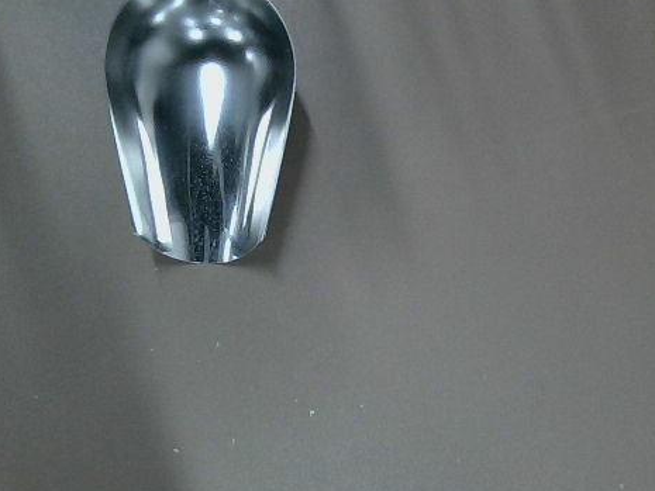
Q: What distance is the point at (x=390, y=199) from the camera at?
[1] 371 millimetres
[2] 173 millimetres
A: 1
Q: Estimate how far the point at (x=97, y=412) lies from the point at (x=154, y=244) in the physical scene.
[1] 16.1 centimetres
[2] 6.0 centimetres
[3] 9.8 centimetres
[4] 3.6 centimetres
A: 3
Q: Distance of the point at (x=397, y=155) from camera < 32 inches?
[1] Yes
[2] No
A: 1
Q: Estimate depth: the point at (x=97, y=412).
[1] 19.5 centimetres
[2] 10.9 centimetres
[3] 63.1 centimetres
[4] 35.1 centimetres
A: 4
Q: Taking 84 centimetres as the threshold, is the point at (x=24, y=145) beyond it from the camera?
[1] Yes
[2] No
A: 2
